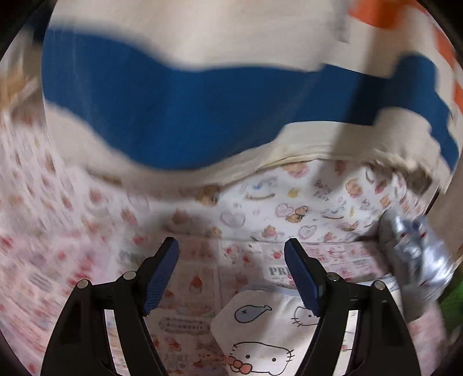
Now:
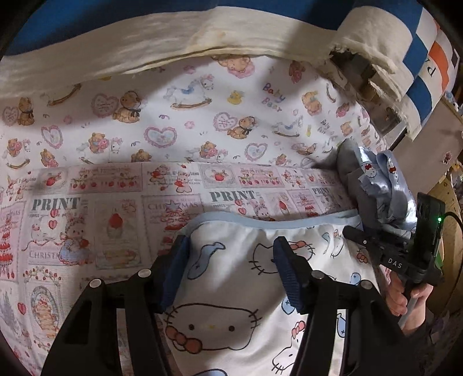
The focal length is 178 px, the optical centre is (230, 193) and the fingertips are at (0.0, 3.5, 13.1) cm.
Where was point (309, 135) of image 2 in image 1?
[352, 215]
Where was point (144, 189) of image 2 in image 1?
[219, 261]
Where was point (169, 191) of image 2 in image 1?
[238, 265]
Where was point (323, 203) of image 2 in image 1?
[362, 273]
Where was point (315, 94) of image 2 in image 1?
[356, 180]
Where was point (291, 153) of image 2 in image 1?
[337, 230]
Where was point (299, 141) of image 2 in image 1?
[343, 221]
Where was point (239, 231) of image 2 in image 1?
[283, 298]
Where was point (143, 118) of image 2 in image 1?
[220, 204]
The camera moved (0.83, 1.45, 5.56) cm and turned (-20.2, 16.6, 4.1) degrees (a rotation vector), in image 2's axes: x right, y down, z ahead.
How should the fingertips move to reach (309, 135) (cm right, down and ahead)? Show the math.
In image 1: (352, 215)
Lens distortion: too large to triangulate
Estimated depth: about 24.2 cm
Right of the camera: about 12.1 cm
Down from the camera: about -8.7 cm
From the fingertips = (right, down, depth) - fingertips = (12.1, -8.7, 24.2) - (0.0, 3.5, 13.1) = (12.1, -12.2, 11.1) cm
Between the fingers? no
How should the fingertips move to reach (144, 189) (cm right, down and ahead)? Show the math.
In image 1: (219, 261)
Lens distortion: too large to triangulate
Estimated depth: about 14.1 cm
Right of the camera: about -7.4 cm
Down from the camera: about -0.3 cm
From the fingertips = (right, down, depth) - fingertips = (-7.4, -0.3, 14.1) - (0.0, 3.5, 13.1) = (-7.4, -3.8, 1.0) cm
Between the fingers? no
